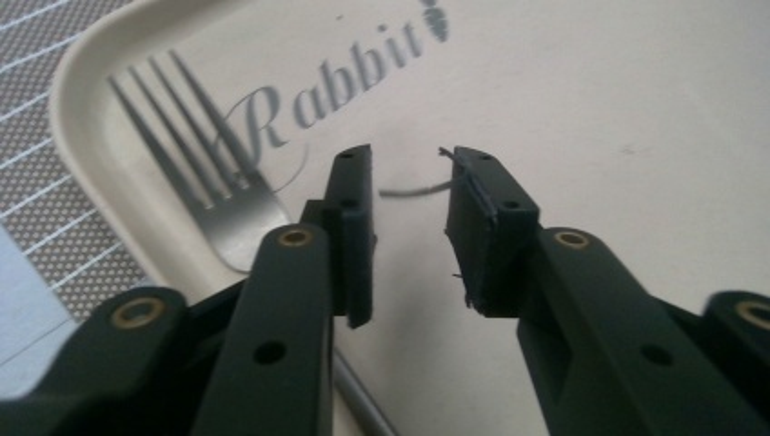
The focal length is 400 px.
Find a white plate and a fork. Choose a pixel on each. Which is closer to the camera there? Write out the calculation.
White plate: pixel (607, 93), depth ~ 15.3 cm
Fork: pixel (233, 206), depth ~ 12.0 cm
Depths: 12.0 < 15.3
Closer to the camera: fork
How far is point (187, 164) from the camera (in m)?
0.12
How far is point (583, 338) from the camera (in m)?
0.06
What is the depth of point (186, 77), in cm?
12.4
